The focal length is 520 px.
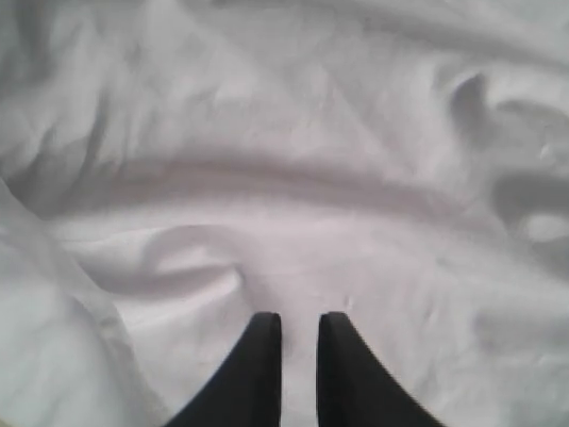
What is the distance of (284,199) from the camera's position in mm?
208

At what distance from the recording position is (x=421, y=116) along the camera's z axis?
8.20 inches

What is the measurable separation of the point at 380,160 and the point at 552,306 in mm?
91

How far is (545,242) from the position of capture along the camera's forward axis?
8.27 inches

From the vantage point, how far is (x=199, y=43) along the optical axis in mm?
206

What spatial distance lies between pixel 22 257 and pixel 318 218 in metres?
0.116

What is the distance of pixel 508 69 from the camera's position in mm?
209

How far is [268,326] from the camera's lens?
106mm

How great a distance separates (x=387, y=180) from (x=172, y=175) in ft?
0.279

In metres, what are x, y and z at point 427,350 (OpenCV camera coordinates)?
(0.057, 0.055, 0.210)

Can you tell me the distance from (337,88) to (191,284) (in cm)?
9.7

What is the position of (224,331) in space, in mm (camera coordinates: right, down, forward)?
(-24, 47, 209)

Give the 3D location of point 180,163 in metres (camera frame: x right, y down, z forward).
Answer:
(-0.041, -0.020, 0.207)

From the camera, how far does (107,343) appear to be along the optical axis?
8.26 inches

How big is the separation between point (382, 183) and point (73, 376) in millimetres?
143

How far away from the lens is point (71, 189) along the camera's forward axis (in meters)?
0.206

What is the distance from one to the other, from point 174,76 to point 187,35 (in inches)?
0.65

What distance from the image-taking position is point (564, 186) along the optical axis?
0.210 m
